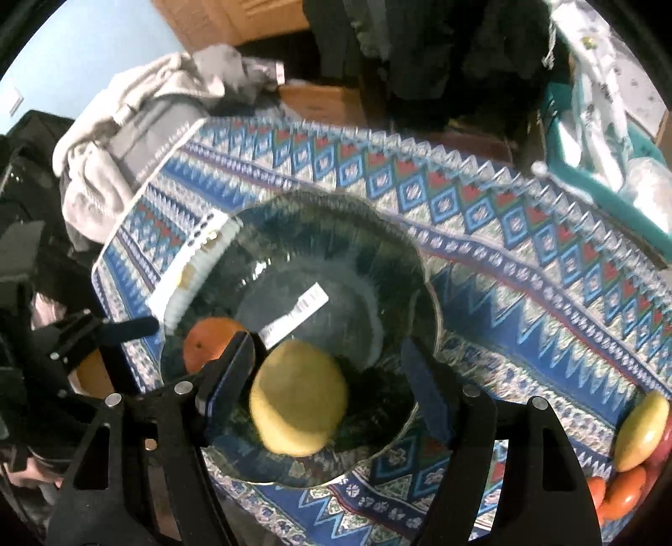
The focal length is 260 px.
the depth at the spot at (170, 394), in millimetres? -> The camera is 70 millimetres from the spot at (170, 394).
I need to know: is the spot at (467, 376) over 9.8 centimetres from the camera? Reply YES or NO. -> YES
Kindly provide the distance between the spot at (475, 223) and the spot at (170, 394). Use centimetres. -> Straight line: 24 centimetres.
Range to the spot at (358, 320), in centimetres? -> 21 centimetres.
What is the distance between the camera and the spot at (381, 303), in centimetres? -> That's 20 centimetres.
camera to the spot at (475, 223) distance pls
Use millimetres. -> I'd say 197 millimetres.
